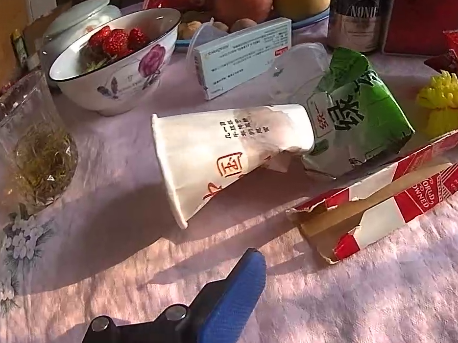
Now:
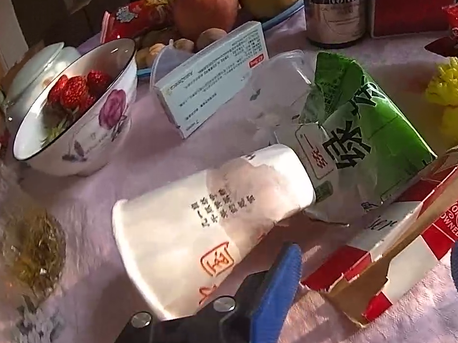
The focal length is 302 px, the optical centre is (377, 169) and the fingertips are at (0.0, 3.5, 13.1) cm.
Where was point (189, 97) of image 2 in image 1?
[221, 65]
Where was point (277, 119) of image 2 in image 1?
[292, 95]
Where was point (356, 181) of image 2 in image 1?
[348, 142]
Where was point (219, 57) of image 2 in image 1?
[252, 39]
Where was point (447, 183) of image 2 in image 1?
[421, 160]
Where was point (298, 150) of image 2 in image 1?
[307, 111]
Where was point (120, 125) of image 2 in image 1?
[153, 77]
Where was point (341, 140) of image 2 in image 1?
[342, 109]
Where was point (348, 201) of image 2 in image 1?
[339, 157]
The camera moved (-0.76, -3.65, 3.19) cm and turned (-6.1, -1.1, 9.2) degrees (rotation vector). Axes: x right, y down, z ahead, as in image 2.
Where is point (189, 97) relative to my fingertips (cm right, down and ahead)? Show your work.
In image 1: (221, 65)
Lens distortion: large, but it has little effect on this depth
Corrected for the turn = (221, 65) rotated by (6.1, 1.1, -9.2) degrees = (205, 56)
Shift in y = 56 - 97 = -41 px
Pixels from centre = 56 - 169 = -113 px
Depth = (focal length · move down - pixels from centre · move ahead) / shift = (302 · (-3.65) - (-113) · 3.19) / (-41) = (-1102.3 - (-360.47)) / (-41) = -741.83 / (-41) = 18.1 cm
Right of the camera ≈ -13.4 cm
Down from the camera ≈ -5.1 cm
From the fingertips = (right, down, depth) - fingertips = (-13.4, -5.1, 18.1) - (0.0, 3.5, 13.1) = (-13.4, -8.6, 5.0) cm
Between the fingers? no
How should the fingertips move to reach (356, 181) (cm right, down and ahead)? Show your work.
In image 1: (348, 142)
Lens distortion: small
Corrected for the turn = (348, 142) rotated by (6.1, 1.1, -9.2) degrees = (347, 114)
Shift in y = 114 - 181 = -67 px
Pixels from centre = 114 - 169 = -55 px
Depth = (focal length · move down - pixels from centre · move ahead) / shift = (302 · (-3.65) - (-55) · 3.19) / (-67) = (-1102.3 - (-175.45)) / (-67) = -926.85 / (-67) = 13.8 cm
Right of the camera = (x - centre x) · depth / focal length = (356 - 377) · 13.8 / 302 = -1.0 cm
Down from the camera = (y - centre y) · depth / focal length = (181 - 169) · 13.8 / 302 = 0.5 cm
From the fingertips = (right, down, depth) - fingertips = (-1.0, 0.5, 13.8) - (0.0, 3.5, 13.1) = (-1.0, -3.0, 0.7) cm
Between the fingers? no
